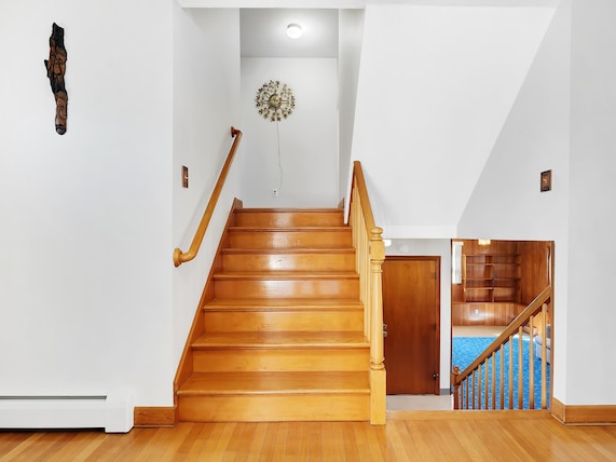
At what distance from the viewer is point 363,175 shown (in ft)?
10.4

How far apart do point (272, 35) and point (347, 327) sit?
374cm

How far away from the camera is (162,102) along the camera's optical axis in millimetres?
2179

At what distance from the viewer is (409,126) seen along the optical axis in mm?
2872

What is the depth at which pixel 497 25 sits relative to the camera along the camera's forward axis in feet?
7.68

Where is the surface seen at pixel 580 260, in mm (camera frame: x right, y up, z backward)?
(1513, -164, -2207)

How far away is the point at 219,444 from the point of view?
2026mm

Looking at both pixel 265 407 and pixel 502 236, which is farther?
pixel 502 236

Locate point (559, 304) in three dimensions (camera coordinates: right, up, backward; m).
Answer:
(1.44, -0.42, -2.28)

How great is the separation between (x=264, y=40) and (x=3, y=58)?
3.34 metres

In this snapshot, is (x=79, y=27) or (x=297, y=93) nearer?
(x=79, y=27)

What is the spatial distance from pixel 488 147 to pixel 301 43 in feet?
10.1

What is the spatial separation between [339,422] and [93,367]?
1.41 meters

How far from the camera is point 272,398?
7.38 feet

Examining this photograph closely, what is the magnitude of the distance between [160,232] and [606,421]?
2698mm

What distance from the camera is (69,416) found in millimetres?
2129

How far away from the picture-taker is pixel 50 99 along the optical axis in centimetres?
219

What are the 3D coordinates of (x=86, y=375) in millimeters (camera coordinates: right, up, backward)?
(-1230, -801, -2219)

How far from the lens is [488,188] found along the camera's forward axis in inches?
120

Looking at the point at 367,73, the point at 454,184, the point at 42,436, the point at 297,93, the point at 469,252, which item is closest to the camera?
the point at 42,436

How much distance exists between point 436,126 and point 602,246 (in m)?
1.27

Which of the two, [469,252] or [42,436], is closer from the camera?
[42,436]

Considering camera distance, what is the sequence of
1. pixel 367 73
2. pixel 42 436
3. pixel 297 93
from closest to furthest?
1. pixel 42 436
2. pixel 367 73
3. pixel 297 93
